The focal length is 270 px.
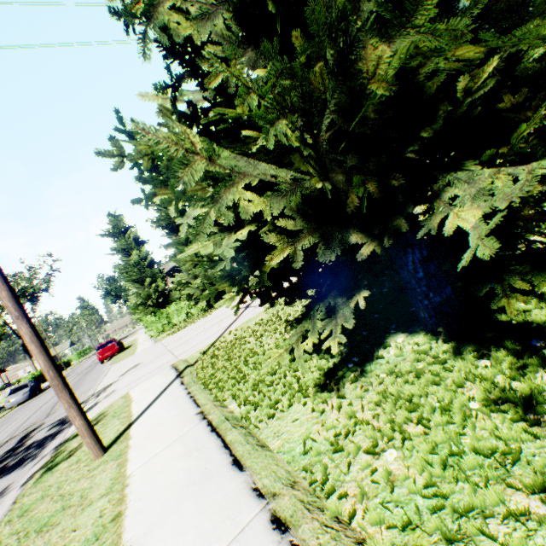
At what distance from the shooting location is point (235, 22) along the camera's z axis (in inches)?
93.9

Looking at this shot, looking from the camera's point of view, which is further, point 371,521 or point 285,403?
point 285,403

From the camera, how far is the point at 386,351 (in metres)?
3.57

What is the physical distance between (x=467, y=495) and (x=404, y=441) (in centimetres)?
56

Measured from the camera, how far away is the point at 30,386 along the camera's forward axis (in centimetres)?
2534

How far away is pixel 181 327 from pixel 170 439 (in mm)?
16545

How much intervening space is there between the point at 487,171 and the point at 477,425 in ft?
5.81

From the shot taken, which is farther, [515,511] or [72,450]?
[72,450]

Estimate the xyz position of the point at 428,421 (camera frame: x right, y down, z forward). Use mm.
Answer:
(1289, 1225, 2260)

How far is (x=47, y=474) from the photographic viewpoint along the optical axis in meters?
5.01

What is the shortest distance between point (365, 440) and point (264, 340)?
4522mm

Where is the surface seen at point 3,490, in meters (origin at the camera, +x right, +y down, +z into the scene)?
(-5.53, 4.46, 5.61)

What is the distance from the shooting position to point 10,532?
3654mm

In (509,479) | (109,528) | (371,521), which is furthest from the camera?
(109,528)

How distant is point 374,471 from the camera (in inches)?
81.7

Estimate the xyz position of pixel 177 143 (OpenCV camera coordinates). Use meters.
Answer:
(-0.53, -0.72, 1.52)

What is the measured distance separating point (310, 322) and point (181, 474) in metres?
2.28

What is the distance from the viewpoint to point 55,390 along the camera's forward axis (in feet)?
14.6

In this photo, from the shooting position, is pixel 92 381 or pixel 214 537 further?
pixel 92 381

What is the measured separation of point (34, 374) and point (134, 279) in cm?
2898

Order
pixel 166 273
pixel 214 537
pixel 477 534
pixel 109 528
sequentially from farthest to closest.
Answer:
1. pixel 166 273
2. pixel 109 528
3. pixel 214 537
4. pixel 477 534

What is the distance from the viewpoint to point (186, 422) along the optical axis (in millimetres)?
4266

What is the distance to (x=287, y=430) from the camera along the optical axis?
3.05 metres
